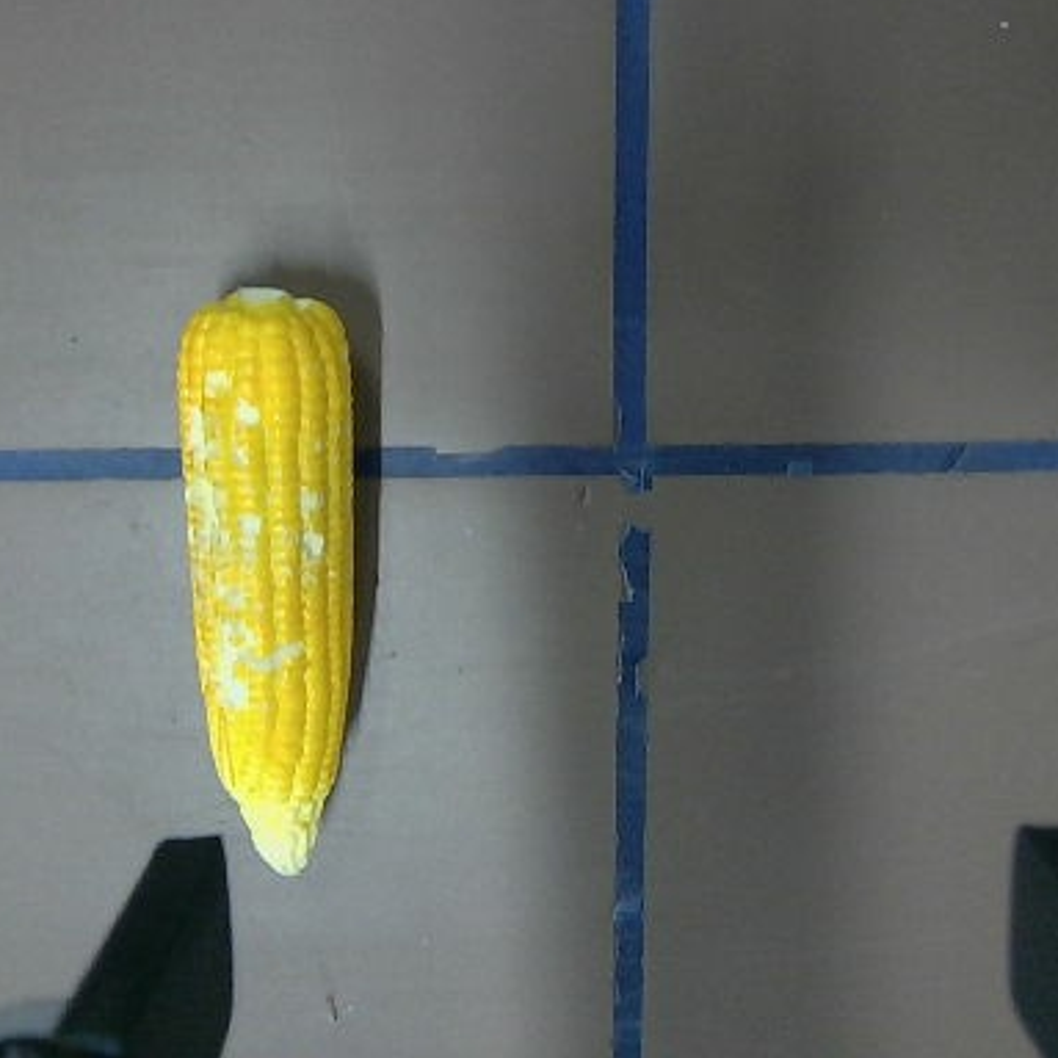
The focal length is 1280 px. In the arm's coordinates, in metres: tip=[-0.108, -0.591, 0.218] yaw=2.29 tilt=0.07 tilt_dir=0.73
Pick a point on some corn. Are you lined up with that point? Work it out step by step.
Corn: pixel (261, 354)
Going straight down, the gripper lands at: (552, 471)
Error right in the image ≈ -0.076 m
Error up in the image ≈ 0.040 m
Image right, in the arm's axes = (cos(yaw), sin(yaw)) = (cos(2.29), sin(2.29)) = (-0.659, 0.752)
Image up, in the arm's axes = (-sin(yaw), cos(yaw)) = (-0.752, -0.659)
Move = error right * image right + error up * image up = -0.076 * (-0.659, 0.752) + 0.040 * (-0.752, -0.659) = (0.020, -0.084) m
Goal = tip + move = (-0.108, -0.591) + (0.020, -0.084) = (-0.088, -0.675) m
Distance to move = sqrt(0.020^2 + (-0.084)^2) = 0.086 m
Lined up (within 0.02 m)? 0.086 >= 0.02, so no
